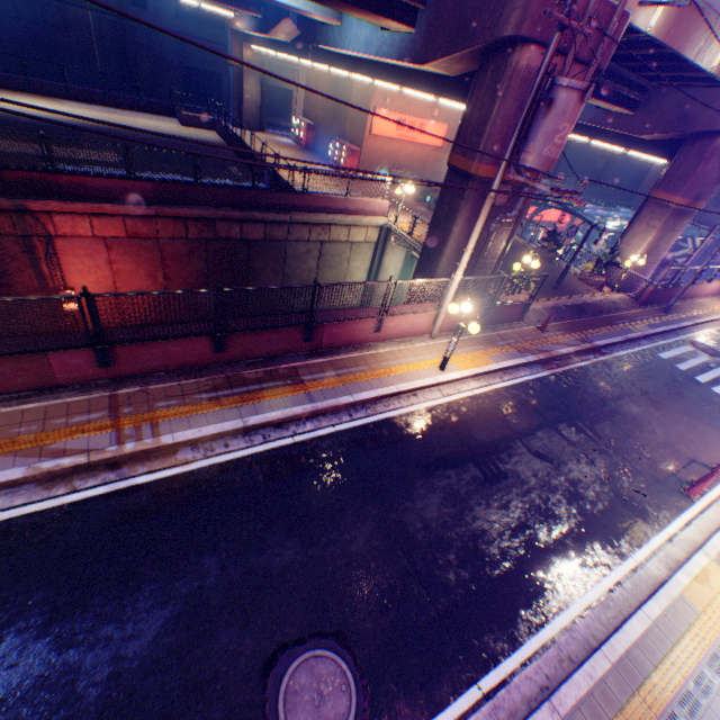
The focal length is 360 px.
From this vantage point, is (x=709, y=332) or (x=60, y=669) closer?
(x=60, y=669)

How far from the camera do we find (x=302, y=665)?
5.09m

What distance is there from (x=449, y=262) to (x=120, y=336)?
10236 millimetres

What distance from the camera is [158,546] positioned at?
19.2 feet

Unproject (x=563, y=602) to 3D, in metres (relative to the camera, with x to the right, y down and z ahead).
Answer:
(3.70, 4.42, 6.56)

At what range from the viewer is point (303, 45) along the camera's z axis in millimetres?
20969

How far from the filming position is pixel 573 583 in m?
6.88

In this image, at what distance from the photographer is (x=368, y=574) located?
20.4 feet

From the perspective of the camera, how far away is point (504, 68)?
31.4ft

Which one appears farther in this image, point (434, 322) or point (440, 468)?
point (434, 322)

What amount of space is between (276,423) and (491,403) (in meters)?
6.25

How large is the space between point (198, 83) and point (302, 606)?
174ft

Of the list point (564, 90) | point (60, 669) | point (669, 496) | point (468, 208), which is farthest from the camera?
point (468, 208)

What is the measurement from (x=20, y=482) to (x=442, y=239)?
40.9 feet

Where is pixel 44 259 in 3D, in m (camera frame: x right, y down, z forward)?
(-12.98, -4.14, 14.81)

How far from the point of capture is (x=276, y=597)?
5656 mm

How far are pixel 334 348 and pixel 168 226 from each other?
11096 mm

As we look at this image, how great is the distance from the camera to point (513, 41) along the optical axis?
9.06 meters

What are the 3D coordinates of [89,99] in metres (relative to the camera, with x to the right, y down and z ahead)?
(-21.06, -20.27, 28.02)

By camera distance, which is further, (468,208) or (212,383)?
(468,208)

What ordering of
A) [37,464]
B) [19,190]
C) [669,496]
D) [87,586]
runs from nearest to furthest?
1. [87,586]
2. [37,464]
3. [669,496]
4. [19,190]

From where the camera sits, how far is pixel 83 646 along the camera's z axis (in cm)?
477

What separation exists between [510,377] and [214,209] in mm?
14570
